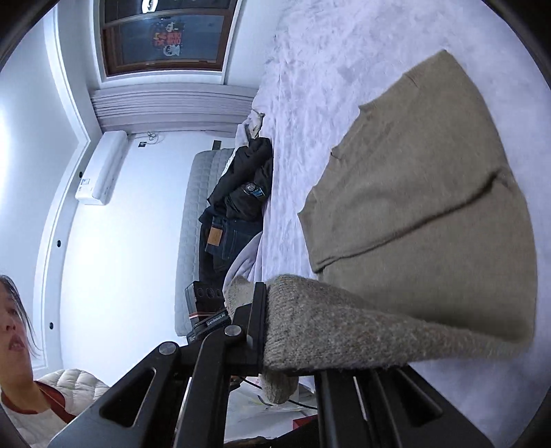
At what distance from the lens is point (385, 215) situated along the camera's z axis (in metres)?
0.248

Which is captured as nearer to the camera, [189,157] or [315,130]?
[315,130]

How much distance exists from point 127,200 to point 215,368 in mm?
2104

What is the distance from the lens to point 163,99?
1.574 metres

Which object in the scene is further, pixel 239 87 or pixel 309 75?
pixel 239 87

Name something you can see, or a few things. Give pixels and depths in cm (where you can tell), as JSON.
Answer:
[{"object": "jacket", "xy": [238, 207], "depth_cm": 88.7}, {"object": "hem", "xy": [344, 331], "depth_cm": 7.4}, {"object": "person", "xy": [21, 345]}]

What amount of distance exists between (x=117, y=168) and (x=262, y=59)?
1.807 meters

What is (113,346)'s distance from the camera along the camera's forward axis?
1183 mm

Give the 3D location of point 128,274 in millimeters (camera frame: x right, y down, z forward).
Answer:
(-1154, 317, 1432)

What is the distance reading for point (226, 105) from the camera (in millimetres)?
1778

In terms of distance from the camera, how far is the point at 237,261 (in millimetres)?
1005

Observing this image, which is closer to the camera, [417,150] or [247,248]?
[417,150]

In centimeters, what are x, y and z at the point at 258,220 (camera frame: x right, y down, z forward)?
(-5.2, -7.3, 96.9)

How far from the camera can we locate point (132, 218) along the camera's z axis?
1.606m

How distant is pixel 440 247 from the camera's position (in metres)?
0.157

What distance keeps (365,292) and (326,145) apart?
313 millimetres

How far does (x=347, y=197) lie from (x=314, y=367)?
0.319m

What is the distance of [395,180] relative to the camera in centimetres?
22.9
